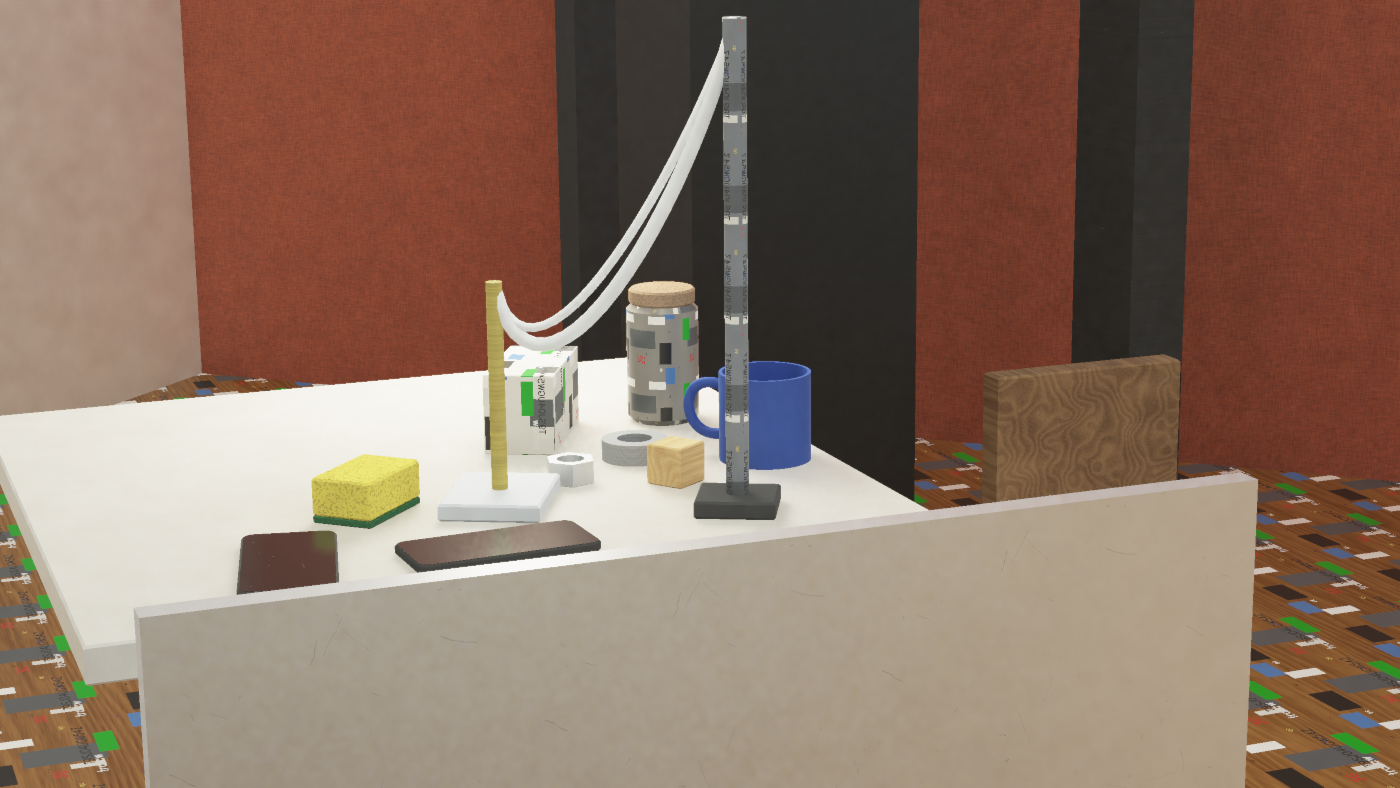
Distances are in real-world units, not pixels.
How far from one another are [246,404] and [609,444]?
447 mm

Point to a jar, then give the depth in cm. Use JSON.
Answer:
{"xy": [661, 351], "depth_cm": 229.8}

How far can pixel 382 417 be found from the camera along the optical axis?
7.764 ft

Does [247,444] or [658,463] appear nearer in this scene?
[658,463]

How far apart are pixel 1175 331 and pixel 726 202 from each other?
2.296 m

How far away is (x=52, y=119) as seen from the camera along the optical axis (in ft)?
16.175

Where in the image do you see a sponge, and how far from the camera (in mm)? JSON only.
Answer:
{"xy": [365, 491], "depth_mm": 1983}

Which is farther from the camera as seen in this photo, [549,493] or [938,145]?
[938,145]

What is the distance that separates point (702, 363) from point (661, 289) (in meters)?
1.498

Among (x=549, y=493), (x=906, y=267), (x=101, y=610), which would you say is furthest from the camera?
(x=906, y=267)

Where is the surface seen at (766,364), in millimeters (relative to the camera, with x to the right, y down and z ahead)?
(61, -27, 2219)

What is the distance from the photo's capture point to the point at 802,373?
2.199 m

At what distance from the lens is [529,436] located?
2.214 meters

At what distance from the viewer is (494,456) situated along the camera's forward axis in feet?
6.691

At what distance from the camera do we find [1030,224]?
4657 mm

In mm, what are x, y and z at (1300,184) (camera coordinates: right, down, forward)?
(1097, -383, 4441)

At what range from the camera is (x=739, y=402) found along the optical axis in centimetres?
200.4

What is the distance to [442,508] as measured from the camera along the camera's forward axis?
6.579 ft

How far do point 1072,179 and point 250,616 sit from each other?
3.427 meters
